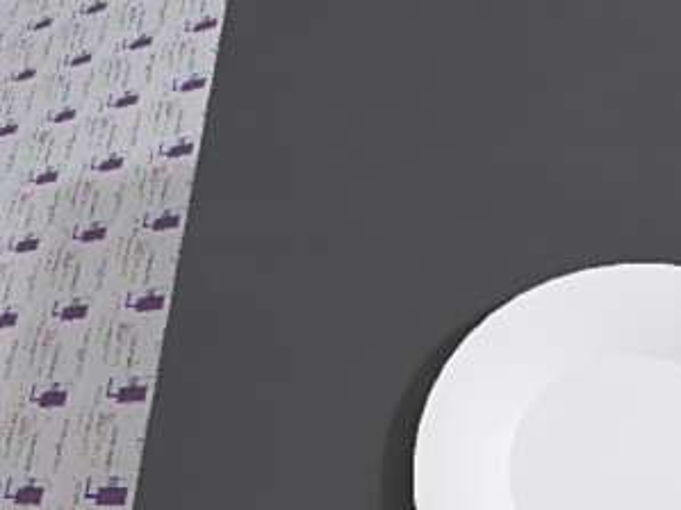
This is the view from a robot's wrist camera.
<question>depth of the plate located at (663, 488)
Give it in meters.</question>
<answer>The depth is 0.229 meters.</answer>
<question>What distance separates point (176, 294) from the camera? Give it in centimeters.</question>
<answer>I'd estimate 37.5 centimeters.</answer>
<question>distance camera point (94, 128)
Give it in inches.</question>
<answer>The depth is 69.6 inches.</answer>
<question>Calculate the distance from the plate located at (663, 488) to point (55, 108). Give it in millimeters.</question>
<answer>Looks like 1953 millimeters.</answer>
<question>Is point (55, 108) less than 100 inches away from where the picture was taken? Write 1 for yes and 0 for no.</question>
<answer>1</answer>
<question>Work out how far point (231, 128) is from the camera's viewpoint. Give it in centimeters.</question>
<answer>Close to 42.9 centimeters.</answer>
